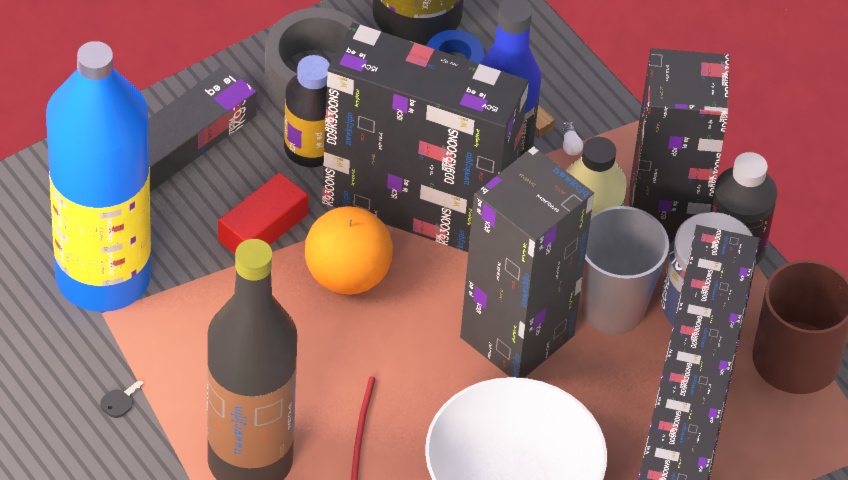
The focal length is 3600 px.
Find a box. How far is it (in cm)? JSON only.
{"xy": [525, 263], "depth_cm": 311.2}
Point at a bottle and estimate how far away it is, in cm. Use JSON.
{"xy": [99, 184], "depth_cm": 312.5}
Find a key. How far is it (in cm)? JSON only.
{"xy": [119, 401], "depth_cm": 321.2}
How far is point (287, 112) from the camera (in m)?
3.346
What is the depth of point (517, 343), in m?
3.205
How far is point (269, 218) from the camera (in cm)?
330.6
